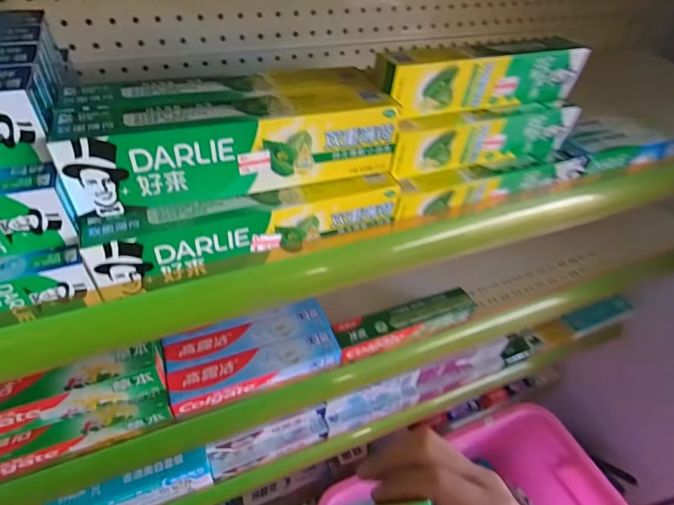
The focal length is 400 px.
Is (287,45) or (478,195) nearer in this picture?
(478,195)

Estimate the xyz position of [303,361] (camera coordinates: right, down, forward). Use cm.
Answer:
(-4.2, 13.1, 47.7)

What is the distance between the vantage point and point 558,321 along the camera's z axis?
0.850m

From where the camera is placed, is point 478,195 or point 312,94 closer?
point 312,94

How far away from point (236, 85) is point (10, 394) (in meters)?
0.363

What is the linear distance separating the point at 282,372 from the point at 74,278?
0.904 ft

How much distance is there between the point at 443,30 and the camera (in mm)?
632

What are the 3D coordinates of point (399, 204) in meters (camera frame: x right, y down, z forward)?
(0.052, -0.041, 0.335)

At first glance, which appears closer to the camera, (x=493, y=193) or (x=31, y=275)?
(x=31, y=275)

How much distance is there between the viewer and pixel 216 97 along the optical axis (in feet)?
0.917

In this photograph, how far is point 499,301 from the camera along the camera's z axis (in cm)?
63.8

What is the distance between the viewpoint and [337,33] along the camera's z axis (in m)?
0.568

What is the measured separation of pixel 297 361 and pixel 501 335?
1.539 feet

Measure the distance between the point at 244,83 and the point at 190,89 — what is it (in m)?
0.043

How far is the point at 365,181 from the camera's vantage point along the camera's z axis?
324 millimetres

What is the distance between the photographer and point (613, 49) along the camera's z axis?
2.742 feet

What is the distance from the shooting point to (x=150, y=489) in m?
0.563

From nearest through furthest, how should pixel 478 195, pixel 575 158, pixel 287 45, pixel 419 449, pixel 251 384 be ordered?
1. pixel 419 449
2. pixel 478 195
3. pixel 575 158
4. pixel 251 384
5. pixel 287 45

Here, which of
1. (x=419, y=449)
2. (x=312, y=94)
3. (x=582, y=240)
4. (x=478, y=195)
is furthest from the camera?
(x=582, y=240)

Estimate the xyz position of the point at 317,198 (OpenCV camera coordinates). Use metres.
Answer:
(-0.016, -0.042, 0.302)

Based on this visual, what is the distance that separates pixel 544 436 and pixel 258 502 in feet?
2.014

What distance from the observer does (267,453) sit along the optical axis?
66.0 centimetres

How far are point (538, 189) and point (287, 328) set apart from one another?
0.323 m
